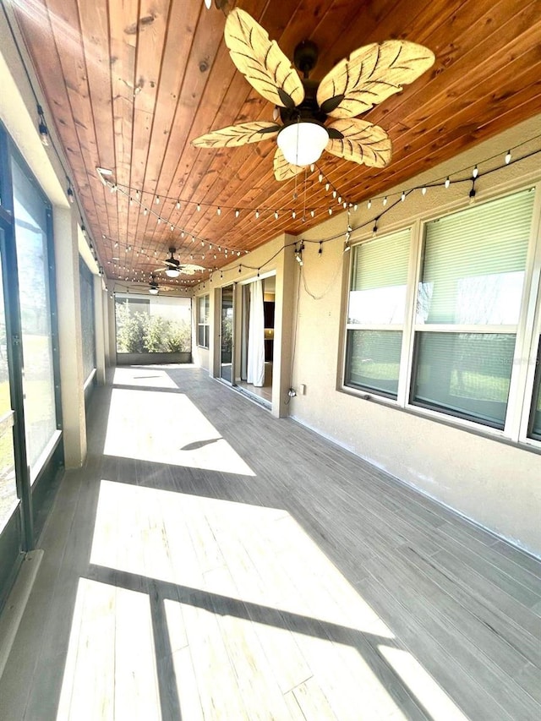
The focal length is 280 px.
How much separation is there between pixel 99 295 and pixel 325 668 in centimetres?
706

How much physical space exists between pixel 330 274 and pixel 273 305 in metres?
3.89

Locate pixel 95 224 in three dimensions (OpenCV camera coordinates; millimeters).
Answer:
(-2452, -1912, 3939)

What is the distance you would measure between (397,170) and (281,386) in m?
2.99

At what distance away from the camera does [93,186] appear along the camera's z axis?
2824 mm

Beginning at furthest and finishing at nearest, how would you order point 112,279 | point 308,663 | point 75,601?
point 112,279 > point 75,601 > point 308,663

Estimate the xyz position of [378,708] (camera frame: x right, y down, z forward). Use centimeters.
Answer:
(40, 128, 103)

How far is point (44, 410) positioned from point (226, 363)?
509 cm

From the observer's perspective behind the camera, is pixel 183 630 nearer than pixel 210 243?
Yes

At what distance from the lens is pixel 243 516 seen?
6.83 feet

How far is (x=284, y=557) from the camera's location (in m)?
1.71

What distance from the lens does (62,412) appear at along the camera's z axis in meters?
2.65

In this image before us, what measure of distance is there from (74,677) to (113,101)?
9.54 ft

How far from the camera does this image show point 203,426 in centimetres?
398

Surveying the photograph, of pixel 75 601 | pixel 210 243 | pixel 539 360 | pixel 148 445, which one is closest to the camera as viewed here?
pixel 75 601

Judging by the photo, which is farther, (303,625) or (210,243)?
(210,243)

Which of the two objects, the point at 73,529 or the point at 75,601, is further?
the point at 73,529

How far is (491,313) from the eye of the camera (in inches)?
84.0

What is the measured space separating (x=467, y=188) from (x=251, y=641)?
321 centimetres

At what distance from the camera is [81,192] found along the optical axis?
2.98m

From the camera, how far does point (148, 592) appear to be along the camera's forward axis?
4.78 feet

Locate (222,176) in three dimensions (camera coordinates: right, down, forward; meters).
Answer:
(-0.43, -1.66, 2.53)

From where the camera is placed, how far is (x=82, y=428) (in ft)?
9.23
